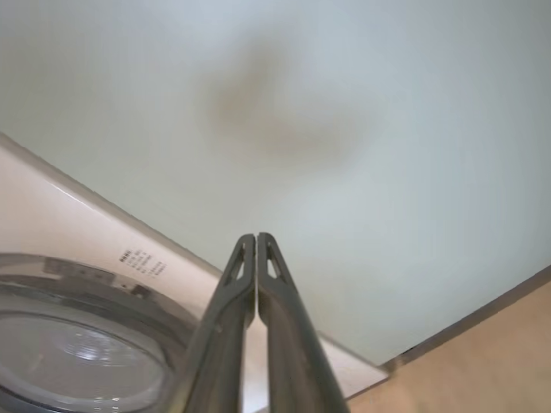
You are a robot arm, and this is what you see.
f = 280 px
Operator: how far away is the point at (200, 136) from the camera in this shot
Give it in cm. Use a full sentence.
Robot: The point at (200, 136) sits 25.3 centimetres from the camera.
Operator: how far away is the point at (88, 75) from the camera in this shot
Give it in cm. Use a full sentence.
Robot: The point at (88, 75) sits 21.7 centimetres from the camera.
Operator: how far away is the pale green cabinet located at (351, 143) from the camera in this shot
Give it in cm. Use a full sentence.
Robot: The pale green cabinet located at (351, 143) sits 27.3 centimetres from the camera.
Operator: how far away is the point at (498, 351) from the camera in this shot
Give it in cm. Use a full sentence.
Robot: The point at (498, 351) sits 46.0 centimetres from the camera.
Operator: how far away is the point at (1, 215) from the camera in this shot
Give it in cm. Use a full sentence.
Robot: The point at (1, 215) sits 27.0 centimetres from the camera.
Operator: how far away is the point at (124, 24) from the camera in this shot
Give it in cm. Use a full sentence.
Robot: The point at (124, 24) sits 20.3 centimetres from the camera.
